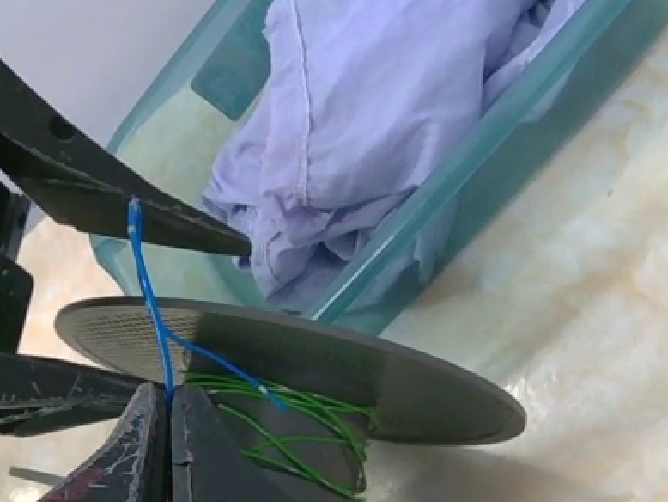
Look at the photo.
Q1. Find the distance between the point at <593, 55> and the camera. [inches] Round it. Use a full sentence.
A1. The estimated depth of the point at <593, 55> from the camera is 15 in.

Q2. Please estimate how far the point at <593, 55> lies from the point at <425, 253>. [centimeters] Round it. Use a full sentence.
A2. The direct distance between the point at <593, 55> and the point at <425, 253> works out to 12 cm.

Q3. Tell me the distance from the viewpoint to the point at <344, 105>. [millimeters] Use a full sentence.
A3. The point at <344, 105> sits 402 mm from the camera.

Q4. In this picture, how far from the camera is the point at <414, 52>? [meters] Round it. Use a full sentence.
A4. Along the camera's viewing axis, the point at <414, 52> is 0.40 m out.

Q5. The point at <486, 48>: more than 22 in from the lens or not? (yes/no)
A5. No

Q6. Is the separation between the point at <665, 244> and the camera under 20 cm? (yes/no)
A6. No

